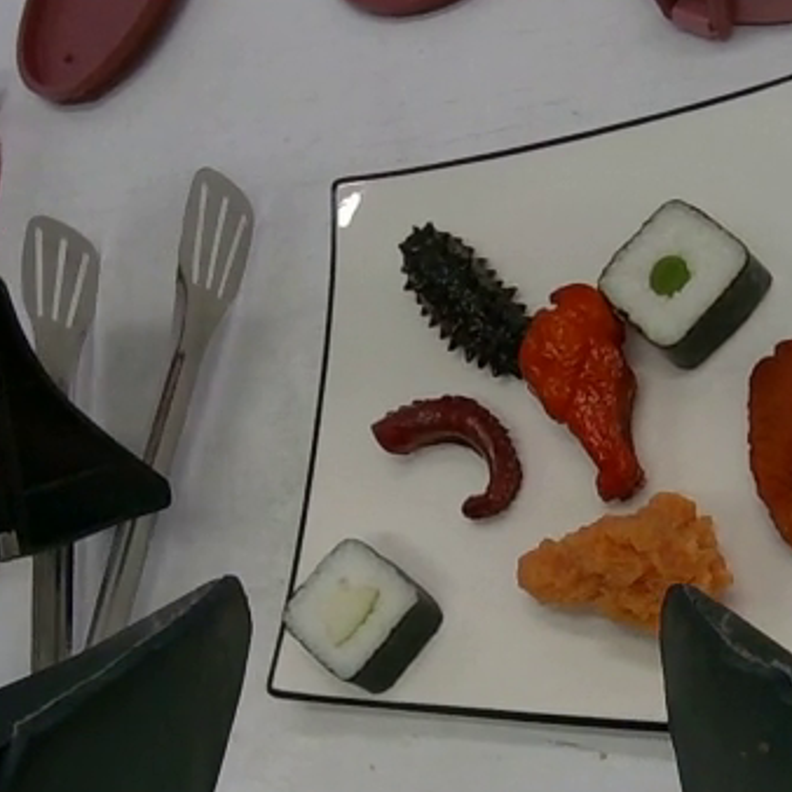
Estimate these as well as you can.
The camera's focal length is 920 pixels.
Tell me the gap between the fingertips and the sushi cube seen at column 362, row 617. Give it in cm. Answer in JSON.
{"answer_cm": 16.9}
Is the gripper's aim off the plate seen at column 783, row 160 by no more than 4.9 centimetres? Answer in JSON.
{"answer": false}
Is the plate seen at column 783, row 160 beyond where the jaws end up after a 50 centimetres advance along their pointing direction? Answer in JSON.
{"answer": false}
